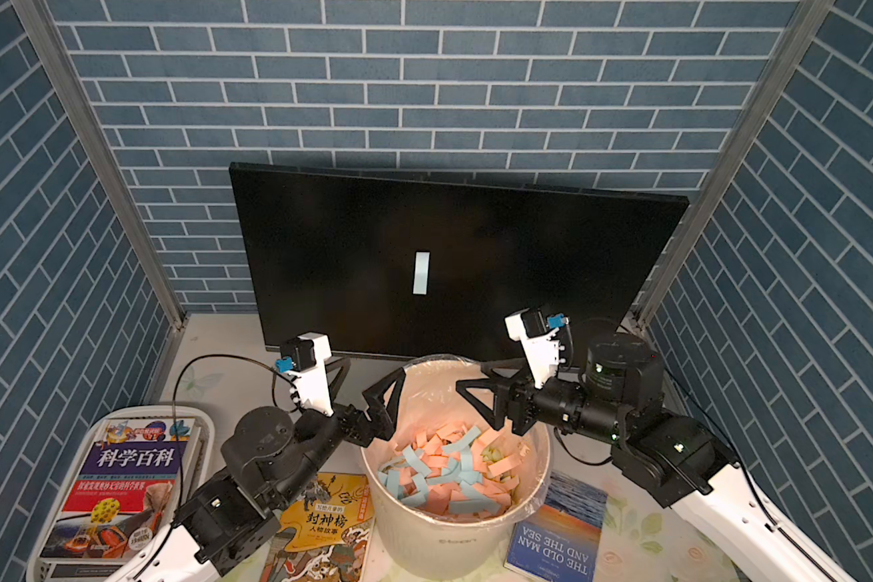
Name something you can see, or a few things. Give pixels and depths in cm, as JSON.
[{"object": "black computer monitor", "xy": [393, 265], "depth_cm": 74.5}, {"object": "pile of discarded sticky notes", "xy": [453, 471], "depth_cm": 80.4}, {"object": "yellow comic book", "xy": [316, 557], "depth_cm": 83.8}, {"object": "blue old man sea book", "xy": [556, 540], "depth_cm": 86.2}]
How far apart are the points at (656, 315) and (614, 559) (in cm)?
65.8
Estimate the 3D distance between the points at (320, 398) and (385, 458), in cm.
32.9
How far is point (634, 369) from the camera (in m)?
0.472
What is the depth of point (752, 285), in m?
0.903
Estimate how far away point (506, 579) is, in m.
0.836
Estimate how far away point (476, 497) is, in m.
0.798
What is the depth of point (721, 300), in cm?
99.0
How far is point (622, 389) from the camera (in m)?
0.494
